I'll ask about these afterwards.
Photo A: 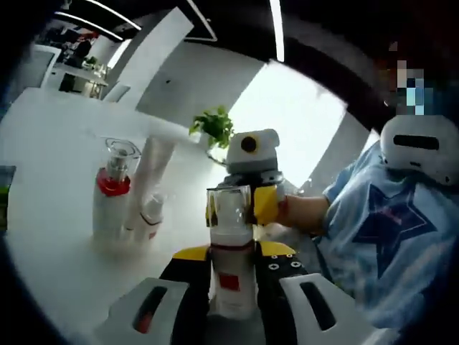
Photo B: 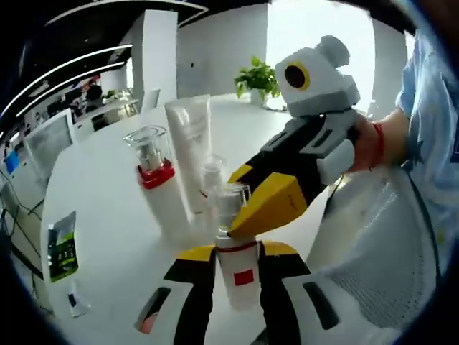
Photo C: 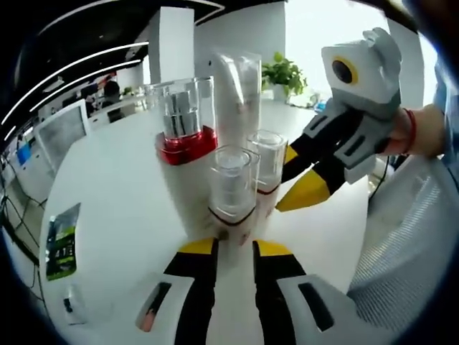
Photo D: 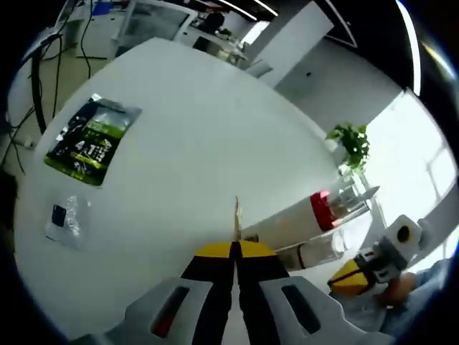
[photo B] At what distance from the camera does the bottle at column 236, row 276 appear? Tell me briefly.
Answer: 91 millimetres.
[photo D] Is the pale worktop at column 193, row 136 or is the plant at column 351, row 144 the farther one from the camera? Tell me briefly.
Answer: I'd go with the plant.
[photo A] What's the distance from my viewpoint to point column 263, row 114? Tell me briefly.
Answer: That's 2603 millimetres.
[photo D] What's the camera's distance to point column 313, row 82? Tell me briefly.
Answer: Close to 2469 millimetres.
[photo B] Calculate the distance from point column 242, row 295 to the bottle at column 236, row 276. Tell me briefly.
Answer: About 19 millimetres.
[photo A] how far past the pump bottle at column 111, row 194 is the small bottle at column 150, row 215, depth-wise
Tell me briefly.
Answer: 52 millimetres more distance.
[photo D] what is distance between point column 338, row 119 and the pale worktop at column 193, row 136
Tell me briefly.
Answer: Approximately 2838 millimetres.
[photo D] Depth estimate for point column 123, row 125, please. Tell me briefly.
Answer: It's 184 millimetres away.
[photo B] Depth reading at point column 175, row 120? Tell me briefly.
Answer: Depth: 138 millimetres.
